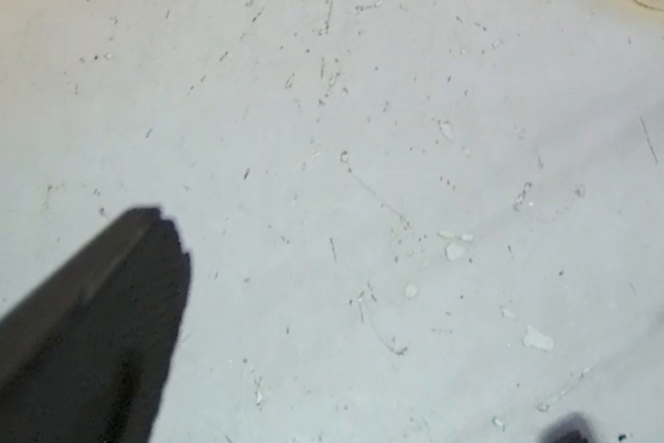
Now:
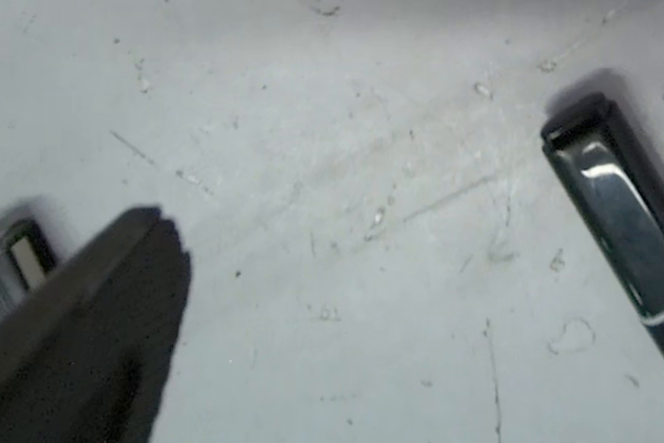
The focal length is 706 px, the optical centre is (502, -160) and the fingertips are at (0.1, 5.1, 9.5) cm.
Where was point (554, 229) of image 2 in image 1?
out of view
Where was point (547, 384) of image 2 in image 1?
out of view
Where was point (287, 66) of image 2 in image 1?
[365, 392]
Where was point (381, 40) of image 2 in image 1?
[433, 377]
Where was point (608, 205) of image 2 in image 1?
out of view
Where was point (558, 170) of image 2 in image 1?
out of view
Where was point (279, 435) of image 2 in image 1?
out of view
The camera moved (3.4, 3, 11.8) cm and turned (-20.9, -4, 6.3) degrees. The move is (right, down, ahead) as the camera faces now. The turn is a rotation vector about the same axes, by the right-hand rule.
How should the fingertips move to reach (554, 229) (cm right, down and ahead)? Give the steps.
In image 1: out of view, so can't triangulate
Depth ≈ 15.0 cm
Right of the camera ≈ 1.1 cm
Down from the camera ≈ 7.7 cm
Offset = (right, down, depth) - fingertips = (1.1, 7.7, 15.0) - (0.1, 5.1, 9.5) = (1.0, 2.6, 5.5) cm
Between the fingers? no
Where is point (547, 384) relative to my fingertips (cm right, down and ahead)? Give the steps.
In image 1: out of view, so can't triangulate
Depth ≈ 15.3 cm
Right of the camera ≈ 1.0 cm
Down from the camera ≈ 11.0 cm
Offset = (right, down, depth) - fingertips = (1.0, 11.0, 15.3) - (0.1, 5.1, 9.5) = (0.9, 5.9, 5.8) cm
Between the fingers? no
